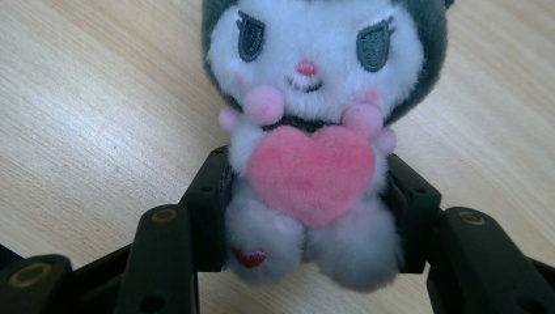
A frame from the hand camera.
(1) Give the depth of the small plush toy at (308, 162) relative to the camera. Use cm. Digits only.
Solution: 5.9
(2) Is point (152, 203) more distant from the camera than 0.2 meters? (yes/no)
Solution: no
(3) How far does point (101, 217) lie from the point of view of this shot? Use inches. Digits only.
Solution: 4.7
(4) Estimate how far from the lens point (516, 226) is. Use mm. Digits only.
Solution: 135
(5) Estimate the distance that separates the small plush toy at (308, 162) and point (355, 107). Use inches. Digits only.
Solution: 0.6
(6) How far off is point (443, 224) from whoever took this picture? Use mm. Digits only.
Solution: 68
